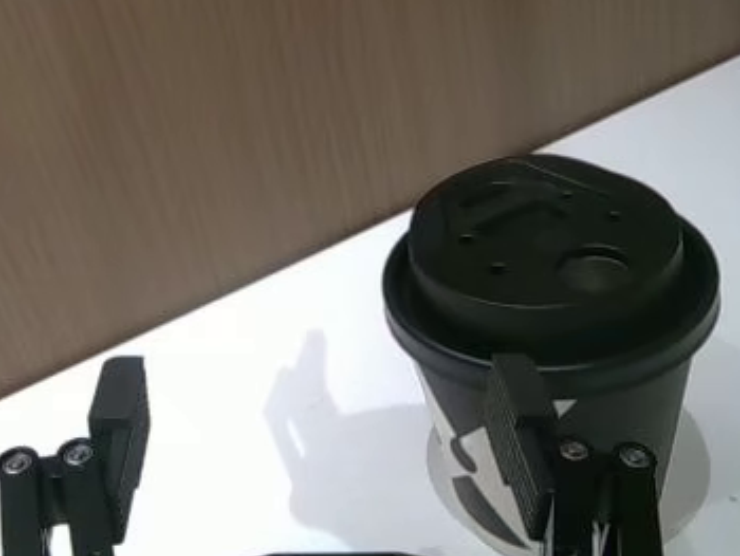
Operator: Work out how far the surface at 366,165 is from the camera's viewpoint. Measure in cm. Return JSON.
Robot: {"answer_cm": 43.3}
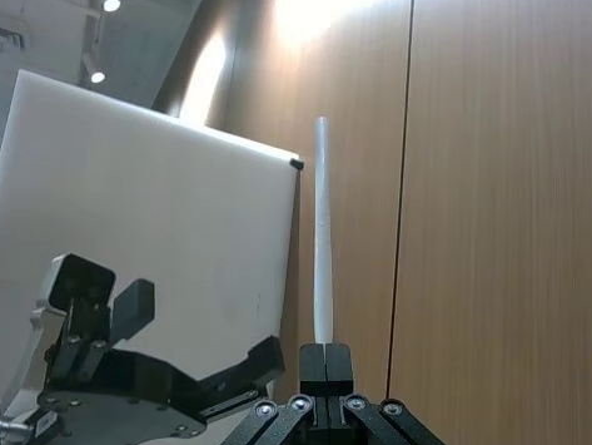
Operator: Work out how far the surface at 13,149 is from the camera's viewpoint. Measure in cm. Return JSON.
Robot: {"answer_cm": 78.0}
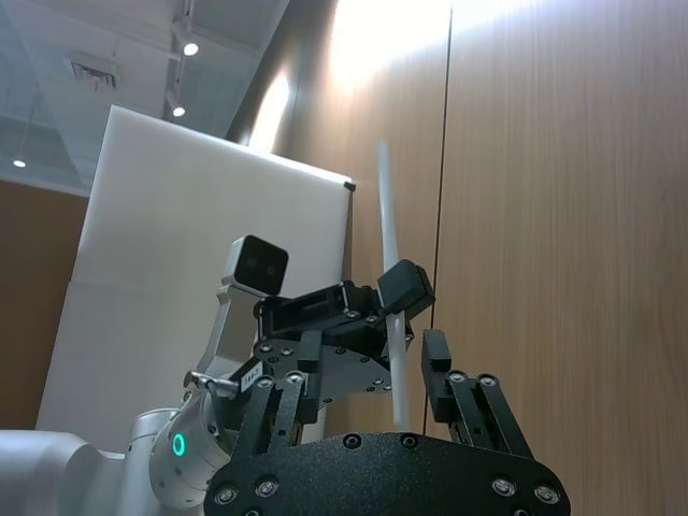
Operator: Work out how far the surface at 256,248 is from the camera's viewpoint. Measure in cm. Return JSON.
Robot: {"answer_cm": 32.7}
